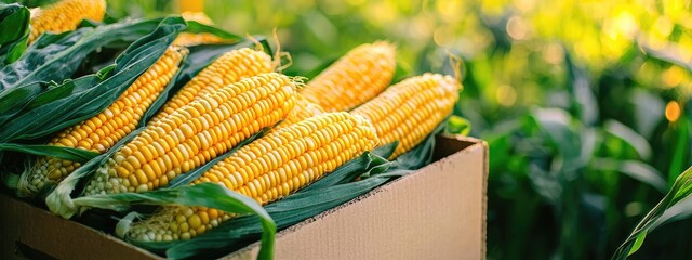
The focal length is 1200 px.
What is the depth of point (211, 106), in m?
0.850
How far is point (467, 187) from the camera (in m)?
0.952
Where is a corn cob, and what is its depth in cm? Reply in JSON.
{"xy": [268, 170], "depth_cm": 83.5}
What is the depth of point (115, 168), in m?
0.807
